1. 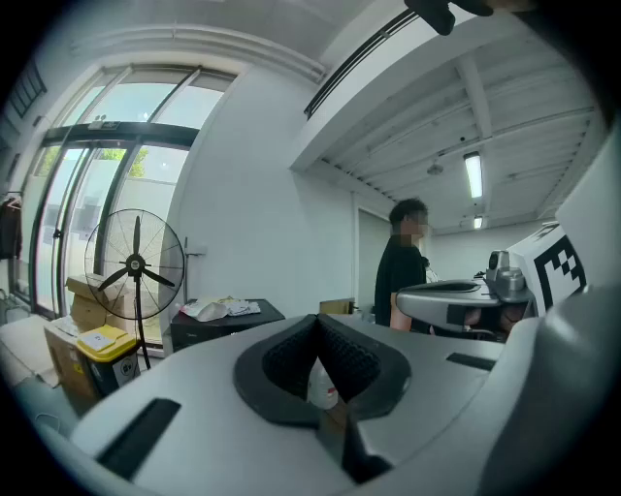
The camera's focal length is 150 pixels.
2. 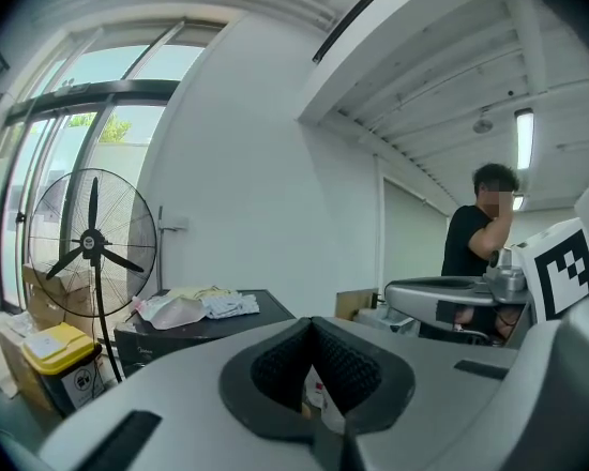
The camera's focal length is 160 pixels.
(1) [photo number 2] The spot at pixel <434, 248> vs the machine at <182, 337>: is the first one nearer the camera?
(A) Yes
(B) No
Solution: B
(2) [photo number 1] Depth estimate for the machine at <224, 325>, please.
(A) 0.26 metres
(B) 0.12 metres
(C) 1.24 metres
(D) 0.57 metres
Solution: D
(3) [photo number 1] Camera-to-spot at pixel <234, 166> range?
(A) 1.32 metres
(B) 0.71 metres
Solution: A
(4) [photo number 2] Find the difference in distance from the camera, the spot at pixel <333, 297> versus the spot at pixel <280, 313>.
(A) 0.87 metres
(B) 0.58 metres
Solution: A
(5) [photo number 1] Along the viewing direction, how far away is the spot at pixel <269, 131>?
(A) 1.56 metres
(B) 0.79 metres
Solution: A
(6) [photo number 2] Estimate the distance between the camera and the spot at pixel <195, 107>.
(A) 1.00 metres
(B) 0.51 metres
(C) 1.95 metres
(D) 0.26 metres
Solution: A
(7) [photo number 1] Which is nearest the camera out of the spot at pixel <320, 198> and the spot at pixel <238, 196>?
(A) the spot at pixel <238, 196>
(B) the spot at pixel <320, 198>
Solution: A
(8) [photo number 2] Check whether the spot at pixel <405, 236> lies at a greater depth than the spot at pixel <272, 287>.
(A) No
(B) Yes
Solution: B
